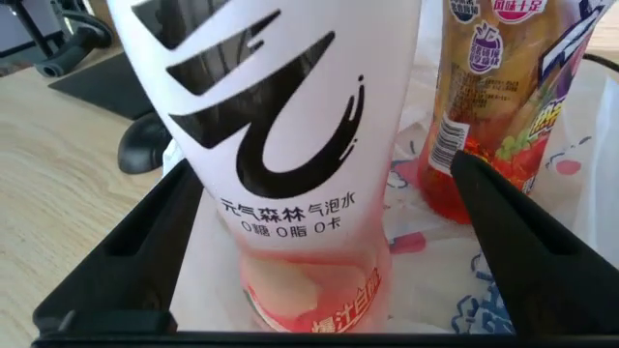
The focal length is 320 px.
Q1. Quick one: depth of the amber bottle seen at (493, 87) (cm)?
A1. 14.3

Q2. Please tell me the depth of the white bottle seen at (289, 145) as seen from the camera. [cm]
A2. 5.9

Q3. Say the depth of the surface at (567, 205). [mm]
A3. 168

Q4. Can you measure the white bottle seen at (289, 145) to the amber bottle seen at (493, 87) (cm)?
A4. 12.6

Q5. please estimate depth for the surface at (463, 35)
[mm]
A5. 141

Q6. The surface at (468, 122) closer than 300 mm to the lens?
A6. Yes.

